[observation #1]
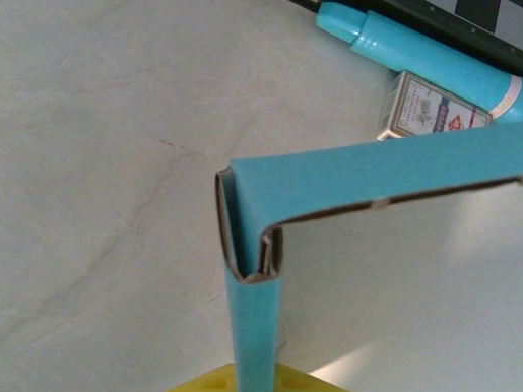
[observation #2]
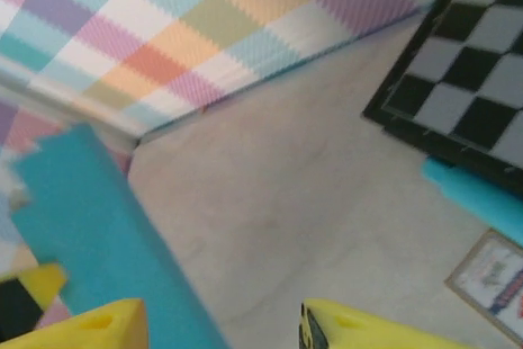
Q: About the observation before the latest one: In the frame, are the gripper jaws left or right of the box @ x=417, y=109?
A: left
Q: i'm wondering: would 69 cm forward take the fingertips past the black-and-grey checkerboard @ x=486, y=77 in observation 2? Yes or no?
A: yes
